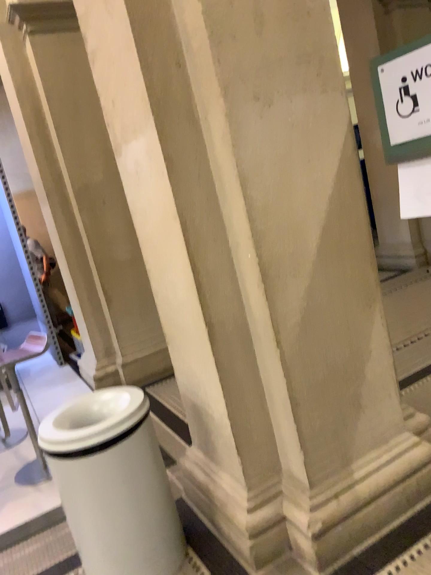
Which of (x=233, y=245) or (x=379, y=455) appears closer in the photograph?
(x=233, y=245)

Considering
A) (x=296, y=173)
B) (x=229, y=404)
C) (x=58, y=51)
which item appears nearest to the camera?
(x=296, y=173)

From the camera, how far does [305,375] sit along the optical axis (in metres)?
1.84

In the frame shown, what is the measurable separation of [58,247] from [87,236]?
0.32 meters

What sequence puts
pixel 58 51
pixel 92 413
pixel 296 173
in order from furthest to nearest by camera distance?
pixel 58 51 → pixel 92 413 → pixel 296 173

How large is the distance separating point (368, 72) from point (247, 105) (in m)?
0.57

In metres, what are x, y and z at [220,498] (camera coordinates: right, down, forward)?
(0.02, 0.93, 2.09)

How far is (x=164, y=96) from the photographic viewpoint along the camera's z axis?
1.70 m

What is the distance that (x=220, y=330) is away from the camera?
1.86m

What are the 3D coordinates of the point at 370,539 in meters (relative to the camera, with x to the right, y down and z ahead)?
(0.62, 1.02, 1.92)

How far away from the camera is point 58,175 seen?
4.04 m

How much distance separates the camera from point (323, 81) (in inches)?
71.0

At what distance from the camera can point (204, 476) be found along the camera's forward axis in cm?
222

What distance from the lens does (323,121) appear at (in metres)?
1.82

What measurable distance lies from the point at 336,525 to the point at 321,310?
84 centimetres

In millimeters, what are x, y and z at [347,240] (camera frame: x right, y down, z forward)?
(523, -180, 1899)

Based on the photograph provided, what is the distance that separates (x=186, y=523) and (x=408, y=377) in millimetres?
1831

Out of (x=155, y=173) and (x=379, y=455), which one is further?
(x=379, y=455)

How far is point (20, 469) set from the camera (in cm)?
304

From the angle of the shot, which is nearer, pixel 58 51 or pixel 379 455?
pixel 379 455

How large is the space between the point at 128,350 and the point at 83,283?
2.36 ft

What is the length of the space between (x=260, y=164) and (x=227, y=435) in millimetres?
1072

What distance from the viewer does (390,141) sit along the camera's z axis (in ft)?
6.07
